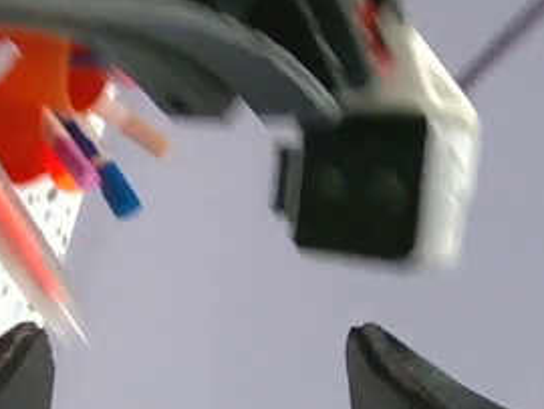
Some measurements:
Q1. Check whether the distance from the camera to the spot at pixel x=440, y=321 exceeds 100cm.
A: No
B: Yes
A1. A

Q2. Which is further into the scene, the spot at pixel x=387, y=3 or the spot at pixel x=341, y=405?
A: the spot at pixel x=341, y=405
B: the spot at pixel x=387, y=3
A2. A

Q3. closest to cam between the spot at pixel x=303, y=299 and the spot at pixel x=65, y=109?
A: the spot at pixel x=303, y=299
B: the spot at pixel x=65, y=109
A3. B

Q4. How far does the spot at pixel x=133, y=359 lie from the point of view of this shot?
A: 154cm
B: 109cm
C: 78cm
D: 55cm
A4. C

